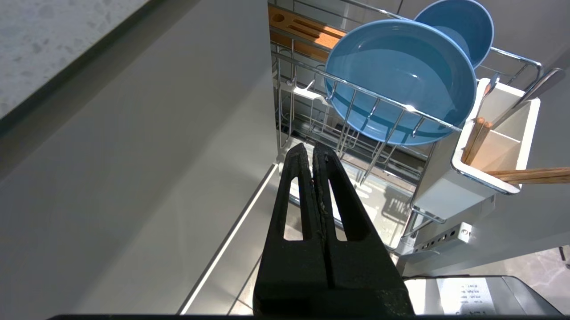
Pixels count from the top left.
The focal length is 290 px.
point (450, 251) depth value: 49.2 cm
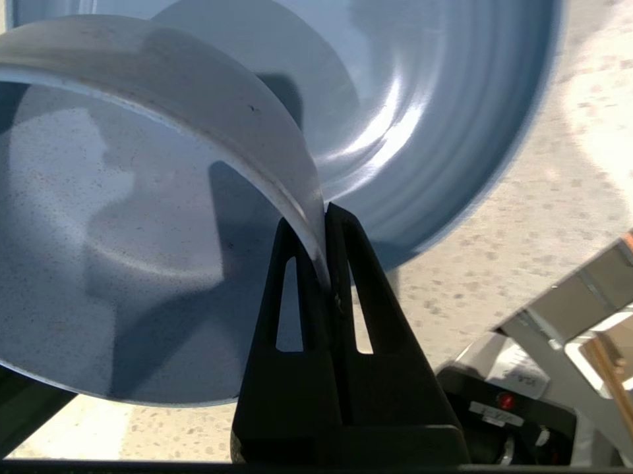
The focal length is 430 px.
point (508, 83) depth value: 16.0 cm
